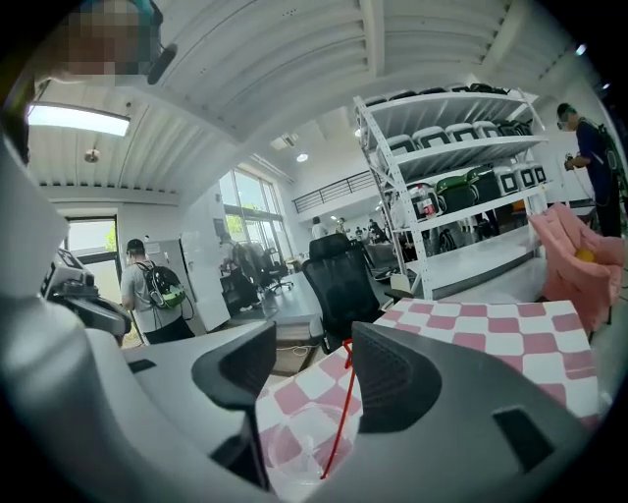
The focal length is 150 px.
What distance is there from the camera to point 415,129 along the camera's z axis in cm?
100.3

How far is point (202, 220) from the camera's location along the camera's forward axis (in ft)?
9.754

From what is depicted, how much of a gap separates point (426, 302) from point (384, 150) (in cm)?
87.6

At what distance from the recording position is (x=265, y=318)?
2.256 metres

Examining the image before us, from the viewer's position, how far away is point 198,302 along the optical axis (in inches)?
81.11

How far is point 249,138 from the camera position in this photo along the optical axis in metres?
1.680

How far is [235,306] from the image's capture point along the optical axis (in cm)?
291.3

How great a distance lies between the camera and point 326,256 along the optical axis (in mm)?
1193

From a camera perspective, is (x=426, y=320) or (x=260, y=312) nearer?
(x=426, y=320)

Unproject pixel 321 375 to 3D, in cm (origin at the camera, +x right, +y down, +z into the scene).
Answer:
(2.3, 32.1, 31.1)

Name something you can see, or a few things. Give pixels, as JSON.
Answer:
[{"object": "clear plastic cup", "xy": [304, 447]}, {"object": "star stick", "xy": [341, 422]}]

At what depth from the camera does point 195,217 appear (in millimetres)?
2800

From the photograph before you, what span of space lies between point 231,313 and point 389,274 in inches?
120.80

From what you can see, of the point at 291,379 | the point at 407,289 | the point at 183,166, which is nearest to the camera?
the point at 291,379

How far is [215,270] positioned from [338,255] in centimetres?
265.2

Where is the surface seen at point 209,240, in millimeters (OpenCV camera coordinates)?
(-2385, -224, 3040)

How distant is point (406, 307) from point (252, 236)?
522.8 cm

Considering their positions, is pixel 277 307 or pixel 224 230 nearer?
pixel 277 307
